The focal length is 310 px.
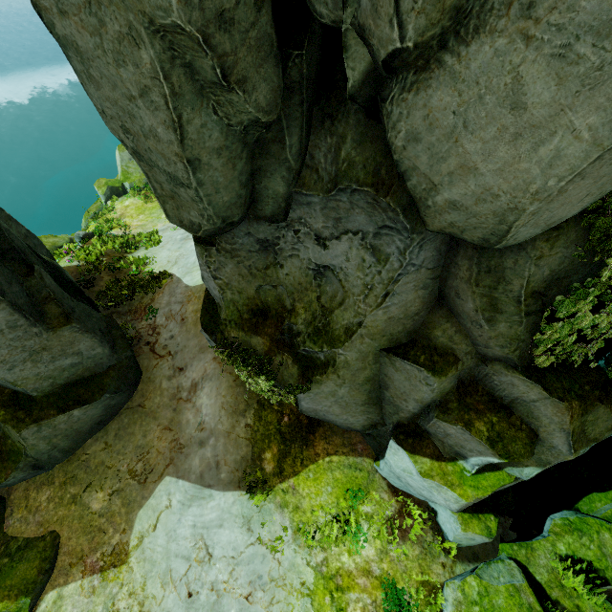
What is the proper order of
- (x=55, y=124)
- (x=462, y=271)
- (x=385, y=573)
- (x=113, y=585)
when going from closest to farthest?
(x=462, y=271)
(x=385, y=573)
(x=113, y=585)
(x=55, y=124)

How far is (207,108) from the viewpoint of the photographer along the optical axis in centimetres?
306

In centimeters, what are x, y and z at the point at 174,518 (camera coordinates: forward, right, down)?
(863, -371, 600)

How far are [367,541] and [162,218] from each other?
18996mm

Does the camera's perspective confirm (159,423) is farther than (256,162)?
Yes

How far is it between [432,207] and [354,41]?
1.85 metres

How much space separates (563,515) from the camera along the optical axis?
8328mm

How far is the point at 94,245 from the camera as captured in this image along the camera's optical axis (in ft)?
46.2

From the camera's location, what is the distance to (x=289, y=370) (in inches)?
260

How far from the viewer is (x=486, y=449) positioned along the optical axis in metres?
5.51

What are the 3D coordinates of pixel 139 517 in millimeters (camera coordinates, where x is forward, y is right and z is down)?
(8648, -4716, 5986)

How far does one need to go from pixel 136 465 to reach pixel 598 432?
448 inches

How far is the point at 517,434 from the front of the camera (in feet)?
18.1

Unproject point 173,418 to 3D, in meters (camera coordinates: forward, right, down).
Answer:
(9.90, -4.28, 3.63)

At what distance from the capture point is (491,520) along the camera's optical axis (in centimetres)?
708

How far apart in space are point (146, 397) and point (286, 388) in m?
6.38

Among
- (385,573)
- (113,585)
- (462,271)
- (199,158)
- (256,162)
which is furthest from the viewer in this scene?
(113,585)

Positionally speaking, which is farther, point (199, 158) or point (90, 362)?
point (90, 362)

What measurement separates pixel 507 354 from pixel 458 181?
10.7 ft

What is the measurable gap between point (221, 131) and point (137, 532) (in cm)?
1036

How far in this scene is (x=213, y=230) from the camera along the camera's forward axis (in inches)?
185

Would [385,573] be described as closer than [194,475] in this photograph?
Yes

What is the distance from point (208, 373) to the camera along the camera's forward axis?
31.0 feet
